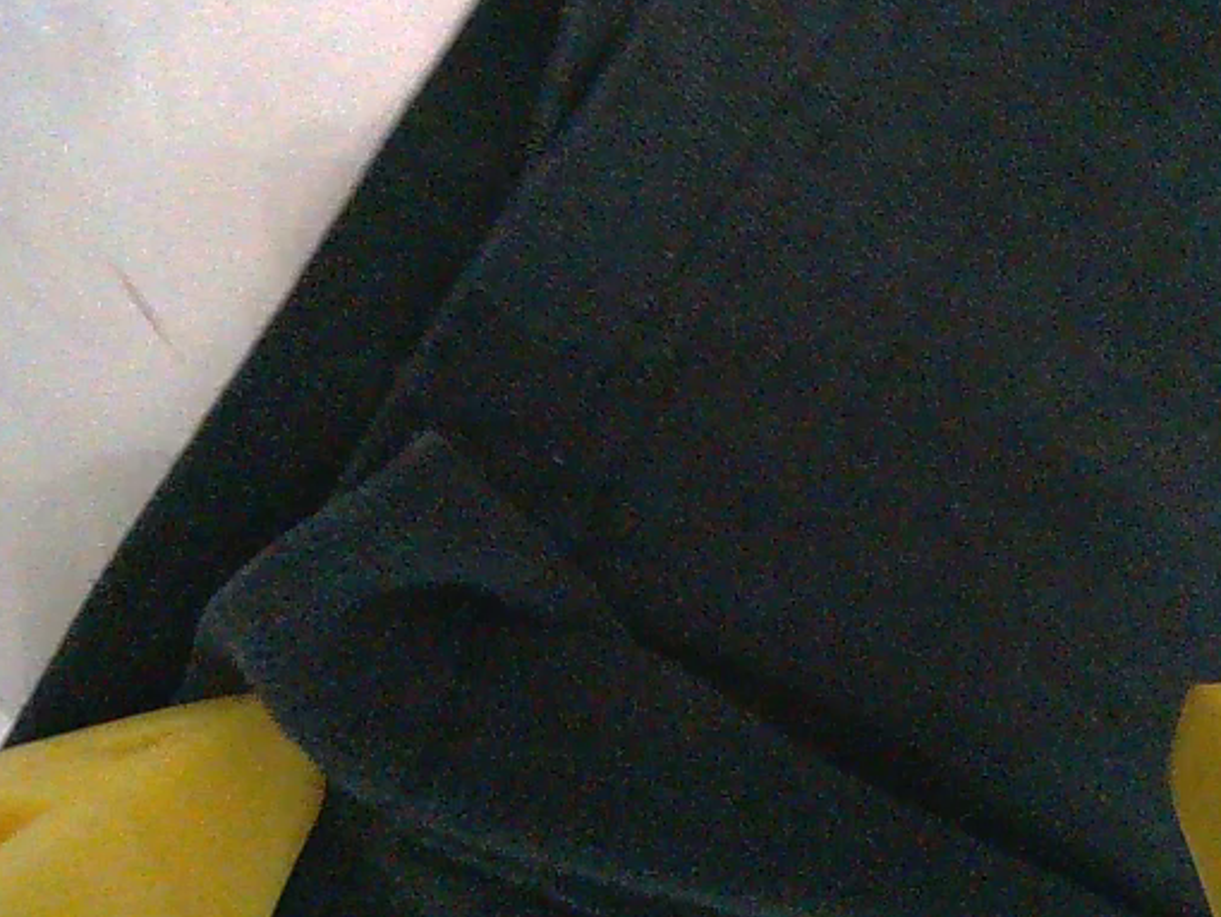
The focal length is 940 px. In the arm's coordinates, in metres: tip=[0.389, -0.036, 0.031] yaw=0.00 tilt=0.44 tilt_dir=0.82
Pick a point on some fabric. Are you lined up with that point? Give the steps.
Fabric: pixel (896, 329)
Spot straight below the gripper: (703, 690)
Gap right in the image ≈ 0.023 m
Gap up in the image ≈ 0.039 m
Image right, in the arm's axes = (cos(yaw), sin(yaw)) = (cos(0.00), sin(0.00)) = (1.000, 0.000)
Image up, in the arm's axes = (-sin(yaw), cos(yaw)) = (0.000, 1.000)
Move = gap right × image right + gap up × image up = 0.023 × (1.000, 0.000) + 0.039 × (0.000, 1.000) = (0.023, 0.039) m
New position = tip + move = (0.389, -0.036) + (0.023, 0.039) = (0.412, 0.003) m
Distance to move = √(0.023² + 0.039²) = 0.045 m
Lined up (within 0.02 m)? 0.045 ≥ 0.02, so no
